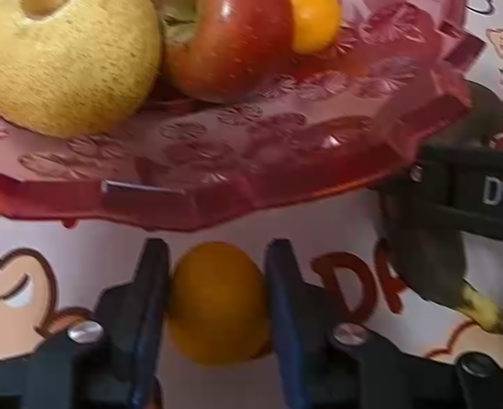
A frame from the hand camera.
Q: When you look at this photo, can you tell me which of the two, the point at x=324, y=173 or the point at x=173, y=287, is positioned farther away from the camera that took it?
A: the point at x=173, y=287
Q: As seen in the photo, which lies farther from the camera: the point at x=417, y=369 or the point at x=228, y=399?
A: the point at x=228, y=399
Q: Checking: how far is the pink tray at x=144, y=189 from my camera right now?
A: 88 millimeters
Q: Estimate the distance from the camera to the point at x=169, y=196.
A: 88 millimeters
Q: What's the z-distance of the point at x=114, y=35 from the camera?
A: 117 millimeters
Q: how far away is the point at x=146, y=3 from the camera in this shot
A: 129 millimeters
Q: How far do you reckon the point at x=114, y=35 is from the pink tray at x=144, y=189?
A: 59 millimeters
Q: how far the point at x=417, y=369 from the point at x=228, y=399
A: 73 millimeters
